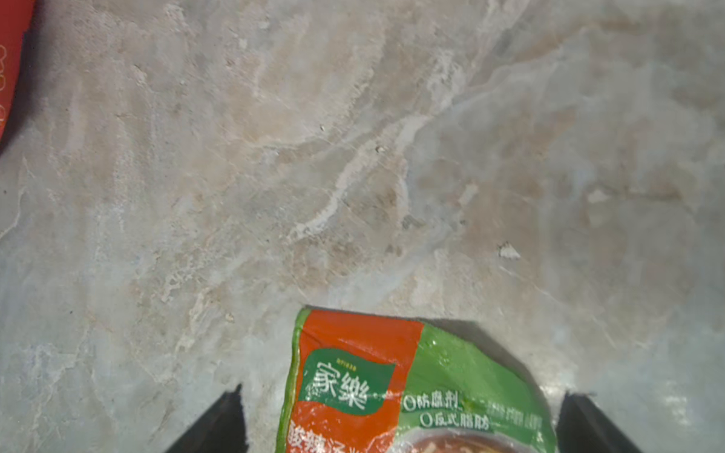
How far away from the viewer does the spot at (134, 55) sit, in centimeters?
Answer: 25.3
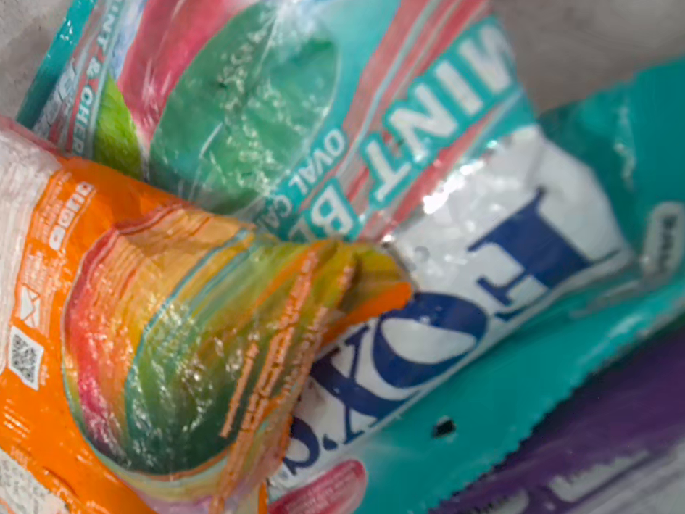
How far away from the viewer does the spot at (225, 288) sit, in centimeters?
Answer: 9.1
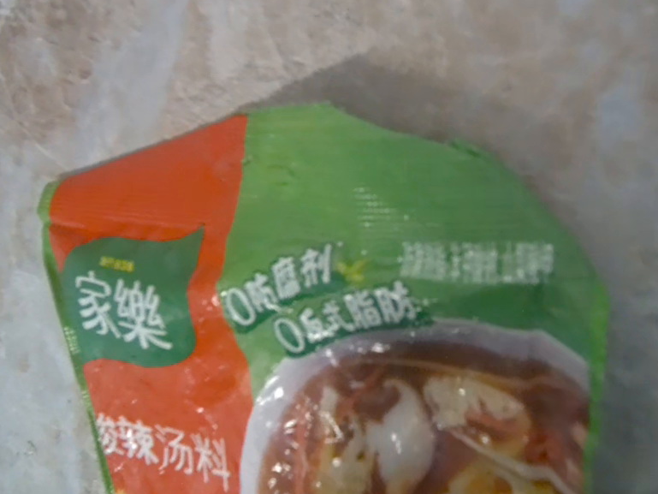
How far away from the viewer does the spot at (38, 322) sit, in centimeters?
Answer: 17.4
